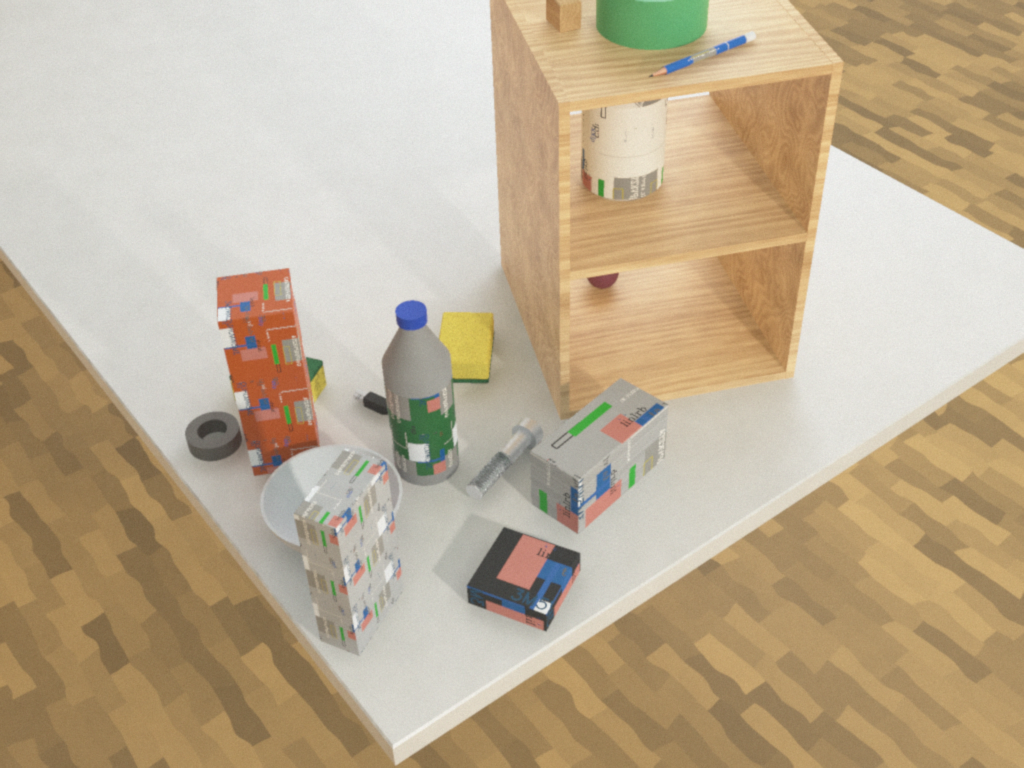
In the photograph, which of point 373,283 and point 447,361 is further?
point 373,283

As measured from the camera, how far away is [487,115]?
1866mm

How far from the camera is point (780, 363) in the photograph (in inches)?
56.00

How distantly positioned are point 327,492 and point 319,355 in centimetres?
42.8

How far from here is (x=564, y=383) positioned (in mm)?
1345

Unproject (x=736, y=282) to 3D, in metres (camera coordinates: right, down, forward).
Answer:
(0.269, -0.122, 1.520)

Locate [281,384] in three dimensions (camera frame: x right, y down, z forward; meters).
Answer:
(-0.228, 0.000, 1.254)

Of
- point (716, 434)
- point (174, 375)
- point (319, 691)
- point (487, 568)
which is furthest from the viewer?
point (319, 691)

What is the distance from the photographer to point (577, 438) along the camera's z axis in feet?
4.090

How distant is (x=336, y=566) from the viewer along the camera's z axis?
107.5cm

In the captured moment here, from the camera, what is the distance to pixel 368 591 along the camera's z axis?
1134 millimetres

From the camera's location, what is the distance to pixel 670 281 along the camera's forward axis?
154.0cm

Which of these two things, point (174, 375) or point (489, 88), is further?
point (489, 88)

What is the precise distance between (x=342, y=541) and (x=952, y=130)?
2.715 meters

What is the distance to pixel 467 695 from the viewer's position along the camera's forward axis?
112.1 cm

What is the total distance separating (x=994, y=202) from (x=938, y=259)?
164.2 cm

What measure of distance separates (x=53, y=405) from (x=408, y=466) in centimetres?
156.6
